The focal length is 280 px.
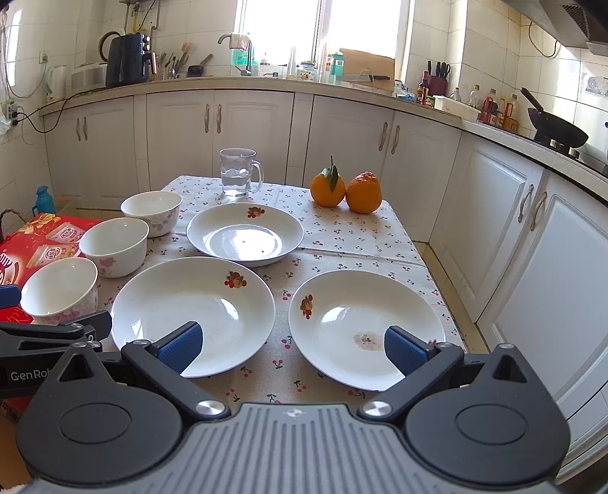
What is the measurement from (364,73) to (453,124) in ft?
2.066

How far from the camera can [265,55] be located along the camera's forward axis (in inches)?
56.62

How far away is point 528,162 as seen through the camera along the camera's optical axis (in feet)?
2.245

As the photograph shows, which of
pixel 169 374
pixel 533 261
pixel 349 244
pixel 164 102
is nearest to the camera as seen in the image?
pixel 169 374

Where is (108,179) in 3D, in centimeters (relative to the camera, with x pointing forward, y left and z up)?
(136.3, 110.3, 48.2)

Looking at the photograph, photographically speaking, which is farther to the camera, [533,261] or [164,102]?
[164,102]

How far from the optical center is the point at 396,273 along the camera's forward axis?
0.437 metres

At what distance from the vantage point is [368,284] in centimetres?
36.4

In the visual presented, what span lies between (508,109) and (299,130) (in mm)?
1291

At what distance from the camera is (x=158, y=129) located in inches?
47.67

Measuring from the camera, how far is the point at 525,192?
28.05 inches

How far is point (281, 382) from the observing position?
0.257 metres

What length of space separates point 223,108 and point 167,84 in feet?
1.030

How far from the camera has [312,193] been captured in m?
0.618

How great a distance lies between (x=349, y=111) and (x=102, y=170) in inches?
55.52

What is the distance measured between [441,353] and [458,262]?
4.331 feet

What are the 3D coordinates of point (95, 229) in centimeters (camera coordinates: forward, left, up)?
(35.3, 30.3, 4.8)

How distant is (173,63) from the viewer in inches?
52.51

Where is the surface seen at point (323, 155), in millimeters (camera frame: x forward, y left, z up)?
(1285, -141, 502)

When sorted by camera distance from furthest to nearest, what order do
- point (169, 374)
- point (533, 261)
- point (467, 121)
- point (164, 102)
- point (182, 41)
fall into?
point (182, 41) → point (164, 102) → point (467, 121) → point (533, 261) → point (169, 374)

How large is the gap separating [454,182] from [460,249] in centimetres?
35.1

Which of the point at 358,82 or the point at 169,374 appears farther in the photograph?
the point at 358,82

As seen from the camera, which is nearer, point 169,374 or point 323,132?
point 169,374
